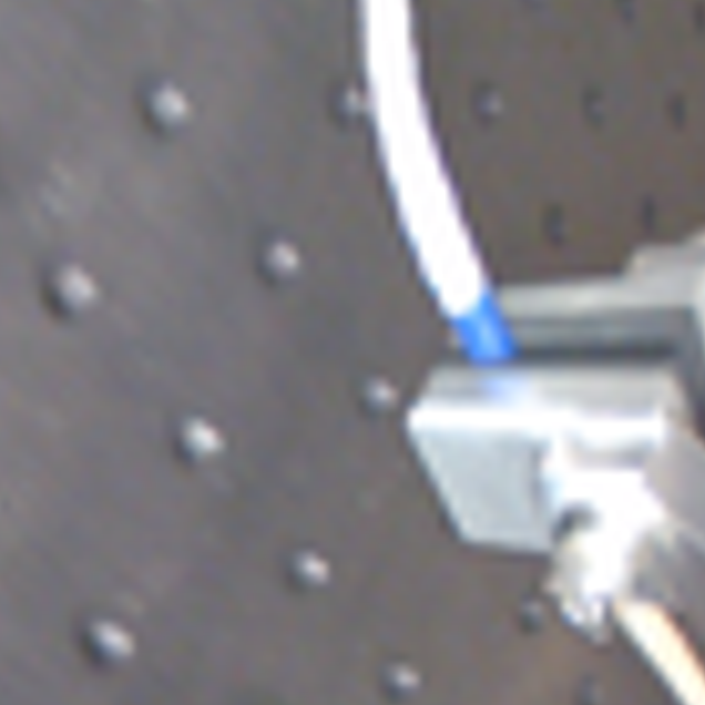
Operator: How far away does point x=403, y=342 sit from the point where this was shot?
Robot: approx. 17.5 cm
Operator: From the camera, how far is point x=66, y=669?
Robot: approx. 13.2 cm
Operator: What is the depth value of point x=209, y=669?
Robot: approx. 14.7 cm
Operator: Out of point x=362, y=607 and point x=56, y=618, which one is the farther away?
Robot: point x=362, y=607
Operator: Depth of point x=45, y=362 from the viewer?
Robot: approx. 13.1 cm
